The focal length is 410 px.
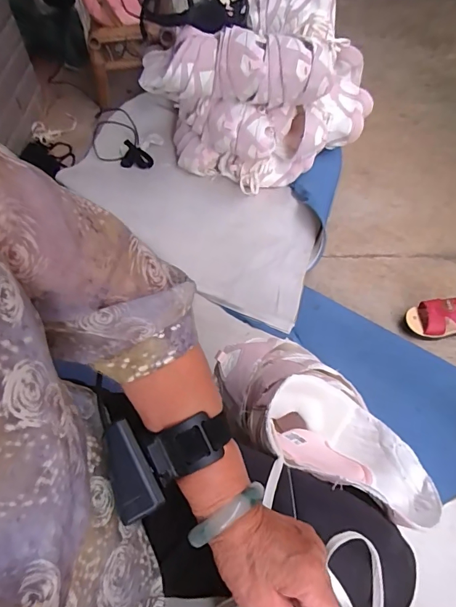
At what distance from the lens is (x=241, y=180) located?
116.9 cm

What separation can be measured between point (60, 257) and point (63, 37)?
1625mm

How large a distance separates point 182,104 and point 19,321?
1.058m

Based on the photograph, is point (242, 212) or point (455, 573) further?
point (242, 212)

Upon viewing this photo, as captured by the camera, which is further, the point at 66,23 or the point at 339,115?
the point at 66,23

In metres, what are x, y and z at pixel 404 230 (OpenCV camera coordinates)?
(0.469, -0.193, 1.123)

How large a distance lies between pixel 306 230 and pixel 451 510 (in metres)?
0.666

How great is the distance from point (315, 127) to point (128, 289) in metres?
0.900

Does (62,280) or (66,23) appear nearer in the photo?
(62,280)

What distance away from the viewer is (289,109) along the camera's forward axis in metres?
1.049

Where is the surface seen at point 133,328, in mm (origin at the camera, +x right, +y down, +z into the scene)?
(-65, 17, 279)

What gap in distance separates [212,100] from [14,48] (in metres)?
0.638

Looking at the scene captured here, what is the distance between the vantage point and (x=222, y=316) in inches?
37.67

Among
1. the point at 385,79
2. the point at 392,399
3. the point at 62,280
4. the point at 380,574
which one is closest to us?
the point at 62,280

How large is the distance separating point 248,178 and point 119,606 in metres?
1.054

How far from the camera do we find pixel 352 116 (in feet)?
3.673

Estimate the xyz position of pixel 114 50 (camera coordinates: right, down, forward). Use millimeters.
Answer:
(-432, -953, 1582)

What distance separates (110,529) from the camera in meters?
0.294

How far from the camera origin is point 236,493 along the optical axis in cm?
29.3

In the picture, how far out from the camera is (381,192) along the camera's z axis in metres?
1.235

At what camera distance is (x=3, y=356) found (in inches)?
7.50

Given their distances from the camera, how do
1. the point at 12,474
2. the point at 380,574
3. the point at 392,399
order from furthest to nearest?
the point at 392,399 > the point at 380,574 > the point at 12,474

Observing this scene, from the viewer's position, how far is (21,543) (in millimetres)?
191
